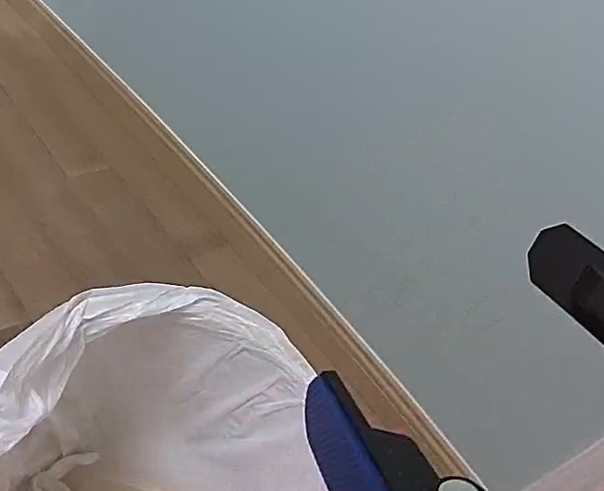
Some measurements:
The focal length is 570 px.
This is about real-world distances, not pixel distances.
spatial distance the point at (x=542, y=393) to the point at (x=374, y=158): 0.497 meters
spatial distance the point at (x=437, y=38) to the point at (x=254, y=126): 0.436 meters
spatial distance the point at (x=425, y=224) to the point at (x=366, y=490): 0.894 meters
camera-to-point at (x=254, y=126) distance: 1.133 meters
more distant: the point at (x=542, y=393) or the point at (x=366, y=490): the point at (x=542, y=393)
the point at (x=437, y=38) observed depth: 0.844 meters
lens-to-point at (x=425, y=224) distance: 0.962 meters
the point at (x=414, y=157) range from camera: 0.938 meters
